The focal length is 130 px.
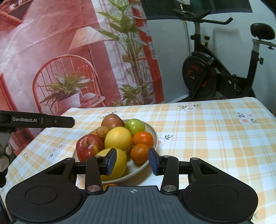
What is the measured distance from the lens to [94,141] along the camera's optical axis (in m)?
0.237

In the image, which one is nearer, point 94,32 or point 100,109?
point 100,109

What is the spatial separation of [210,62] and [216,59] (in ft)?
0.224

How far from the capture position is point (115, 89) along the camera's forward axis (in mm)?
839

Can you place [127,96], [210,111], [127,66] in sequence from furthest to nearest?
[127,96]
[127,66]
[210,111]

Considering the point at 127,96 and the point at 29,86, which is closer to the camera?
the point at 29,86

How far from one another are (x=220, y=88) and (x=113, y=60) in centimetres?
94.3

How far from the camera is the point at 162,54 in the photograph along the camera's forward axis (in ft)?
4.098

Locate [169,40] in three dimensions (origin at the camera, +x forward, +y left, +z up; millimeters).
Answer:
(1198, -426, 901)

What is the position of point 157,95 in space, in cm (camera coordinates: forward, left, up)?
(103.4, -20.7, 20.3)

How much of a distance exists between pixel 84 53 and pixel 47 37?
0.255 meters

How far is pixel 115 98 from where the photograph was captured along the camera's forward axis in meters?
0.863

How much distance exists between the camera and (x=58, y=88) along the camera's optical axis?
2.080 feet

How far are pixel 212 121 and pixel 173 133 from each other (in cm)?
10.5

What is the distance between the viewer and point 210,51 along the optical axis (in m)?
0.845

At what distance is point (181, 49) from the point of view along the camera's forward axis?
1.272m

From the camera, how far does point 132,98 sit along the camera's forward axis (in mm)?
922
